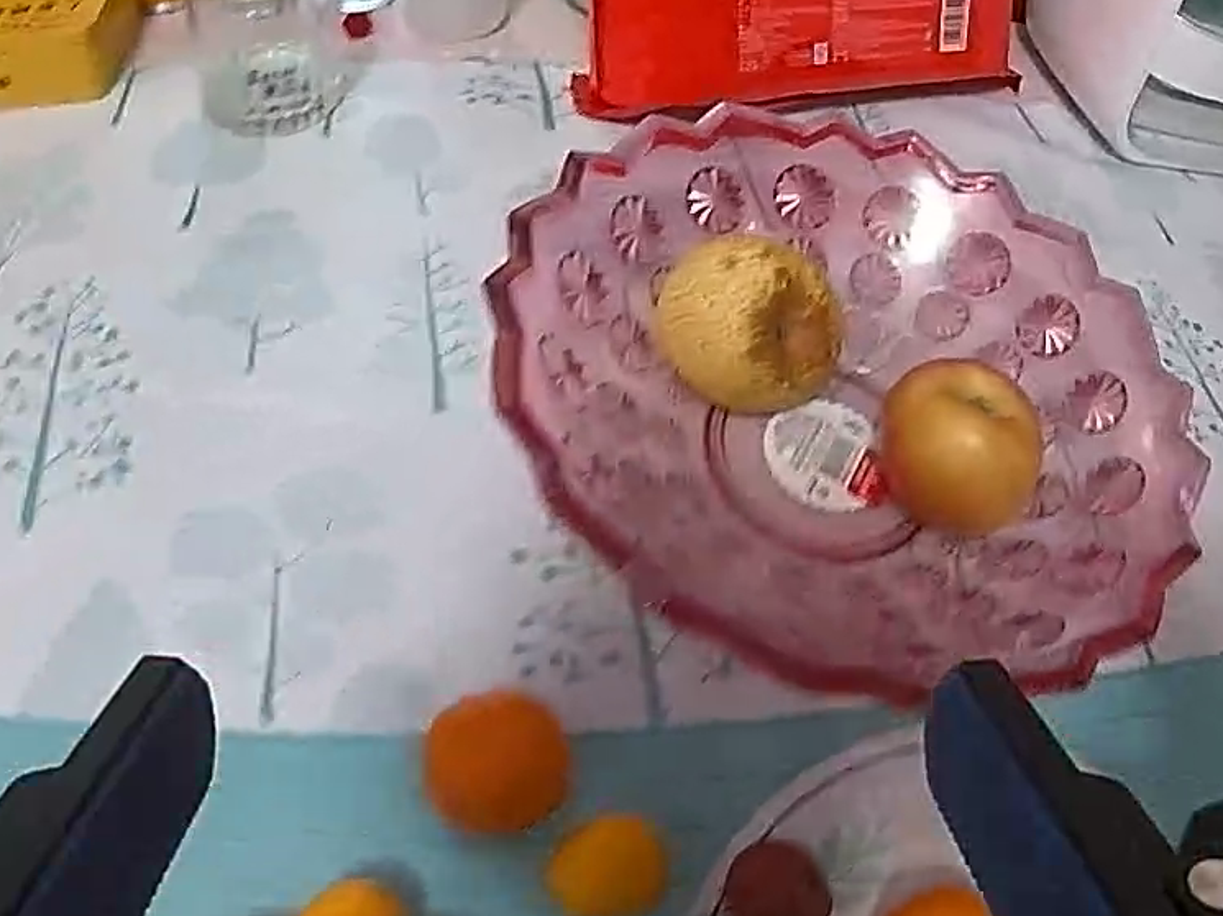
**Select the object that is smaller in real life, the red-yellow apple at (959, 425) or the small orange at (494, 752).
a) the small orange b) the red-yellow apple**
a) the small orange

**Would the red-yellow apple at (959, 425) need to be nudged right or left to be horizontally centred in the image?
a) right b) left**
b) left

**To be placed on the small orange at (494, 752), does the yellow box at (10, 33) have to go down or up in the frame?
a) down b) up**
a) down

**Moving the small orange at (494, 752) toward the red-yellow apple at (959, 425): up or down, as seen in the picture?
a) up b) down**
a) up

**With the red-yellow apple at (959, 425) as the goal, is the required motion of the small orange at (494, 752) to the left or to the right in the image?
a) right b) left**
a) right

